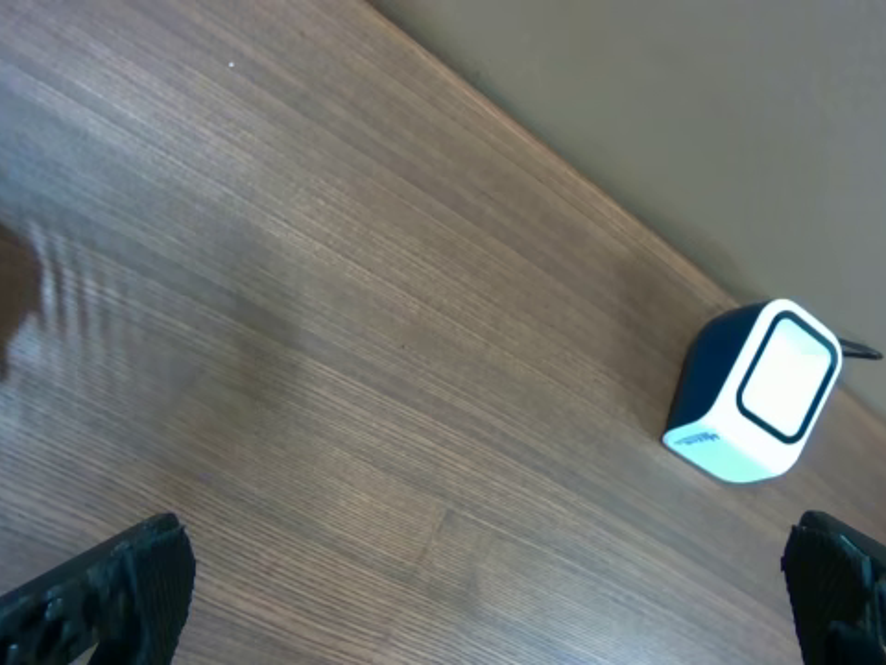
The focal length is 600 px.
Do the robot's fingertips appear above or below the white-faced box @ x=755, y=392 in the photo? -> below
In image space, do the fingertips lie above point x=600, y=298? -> no
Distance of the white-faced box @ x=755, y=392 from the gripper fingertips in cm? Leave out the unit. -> 37.9
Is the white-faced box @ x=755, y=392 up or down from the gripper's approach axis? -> down
